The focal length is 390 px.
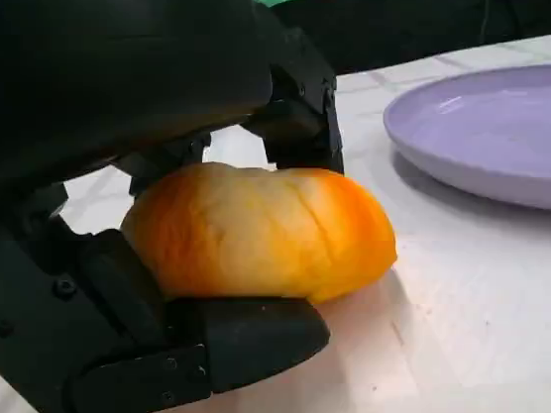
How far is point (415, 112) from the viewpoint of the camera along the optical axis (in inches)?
11.00

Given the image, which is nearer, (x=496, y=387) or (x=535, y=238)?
(x=496, y=387)

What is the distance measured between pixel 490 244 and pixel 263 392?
0.364 feet

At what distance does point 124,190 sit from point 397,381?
0.230 m

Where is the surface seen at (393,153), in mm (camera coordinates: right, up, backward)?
(78, 35, -257)

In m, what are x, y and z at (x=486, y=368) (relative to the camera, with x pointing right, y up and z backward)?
(0.062, -0.048, -0.113)

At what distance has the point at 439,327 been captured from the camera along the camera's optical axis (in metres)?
0.129

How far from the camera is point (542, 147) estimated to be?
0.223m

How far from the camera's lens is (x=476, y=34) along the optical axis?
756 mm

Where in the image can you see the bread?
(259, 231)

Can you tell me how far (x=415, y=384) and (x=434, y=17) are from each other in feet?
2.591

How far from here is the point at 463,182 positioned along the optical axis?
0.183 metres

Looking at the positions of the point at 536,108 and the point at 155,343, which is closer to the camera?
the point at 155,343

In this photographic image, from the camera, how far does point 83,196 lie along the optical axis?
28.4 cm

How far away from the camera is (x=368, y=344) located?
128 mm

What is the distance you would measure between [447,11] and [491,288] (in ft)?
2.474

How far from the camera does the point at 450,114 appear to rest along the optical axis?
0.280 m
